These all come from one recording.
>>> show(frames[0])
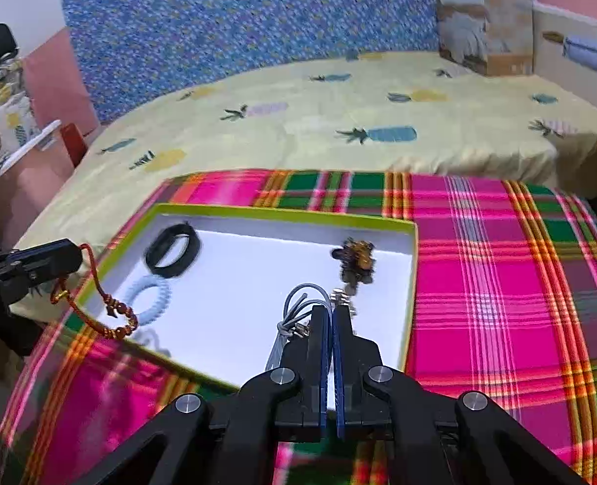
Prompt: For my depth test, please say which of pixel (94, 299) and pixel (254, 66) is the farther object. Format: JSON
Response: {"estimate": "pixel (254, 66)"}

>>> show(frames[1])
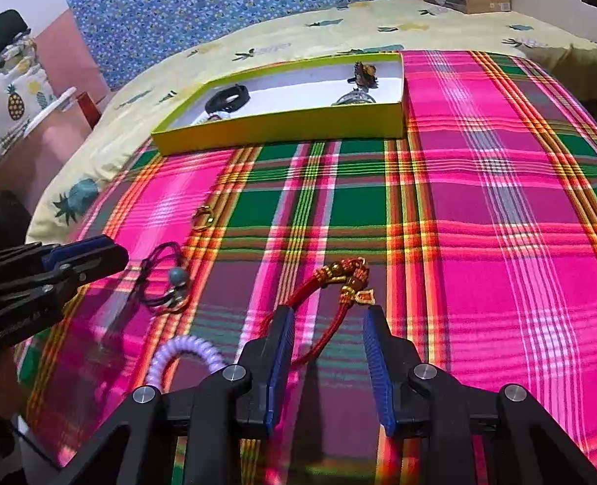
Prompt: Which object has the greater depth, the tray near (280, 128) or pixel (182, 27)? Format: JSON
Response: {"estimate": "pixel (182, 27)"}

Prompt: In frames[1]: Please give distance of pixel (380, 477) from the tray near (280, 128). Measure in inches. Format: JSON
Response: {"estimate_in": 10.5}

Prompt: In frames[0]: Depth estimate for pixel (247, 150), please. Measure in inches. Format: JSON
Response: {"estimate_in": 24.4}

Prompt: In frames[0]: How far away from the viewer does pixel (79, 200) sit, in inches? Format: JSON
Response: {"estimate_in": 24.6}

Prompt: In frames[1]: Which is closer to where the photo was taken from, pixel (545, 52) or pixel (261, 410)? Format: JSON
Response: {"estimate": "pixel (261, 410)"}

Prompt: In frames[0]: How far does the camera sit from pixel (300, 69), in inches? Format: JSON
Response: {"estimate_in": 44.4}

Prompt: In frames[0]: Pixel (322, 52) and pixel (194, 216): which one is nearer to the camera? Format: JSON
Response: {"estimate": "pixel (194, 216)"}

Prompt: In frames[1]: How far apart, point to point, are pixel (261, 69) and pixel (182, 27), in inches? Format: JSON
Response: {"estimate_in": 48.0}

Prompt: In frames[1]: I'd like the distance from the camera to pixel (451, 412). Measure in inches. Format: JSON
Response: {"estimate_in": 2.3}

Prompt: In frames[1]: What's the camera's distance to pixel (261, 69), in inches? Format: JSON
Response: {"estimate_in": 14.4}

